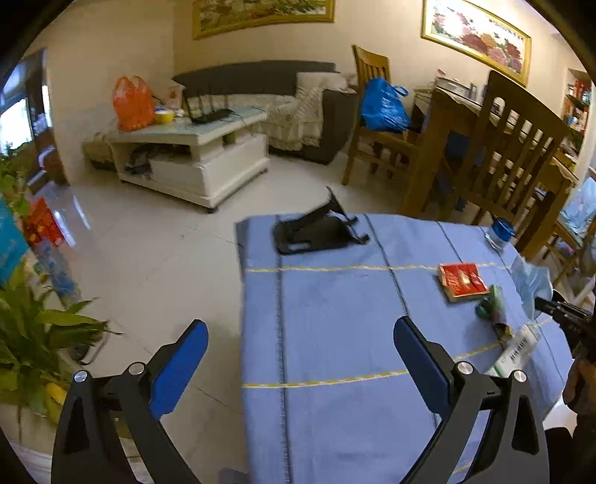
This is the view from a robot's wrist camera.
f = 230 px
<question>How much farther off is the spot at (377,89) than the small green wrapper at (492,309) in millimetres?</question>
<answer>686</answer>
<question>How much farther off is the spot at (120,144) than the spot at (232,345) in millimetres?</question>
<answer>500</answer>
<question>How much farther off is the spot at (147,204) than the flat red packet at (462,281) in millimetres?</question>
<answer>896</answer>
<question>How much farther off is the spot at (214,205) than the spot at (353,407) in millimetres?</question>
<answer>928</answer>
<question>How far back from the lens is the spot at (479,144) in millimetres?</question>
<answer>581</answer>
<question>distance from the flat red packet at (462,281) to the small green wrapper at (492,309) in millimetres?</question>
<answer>73</answer>
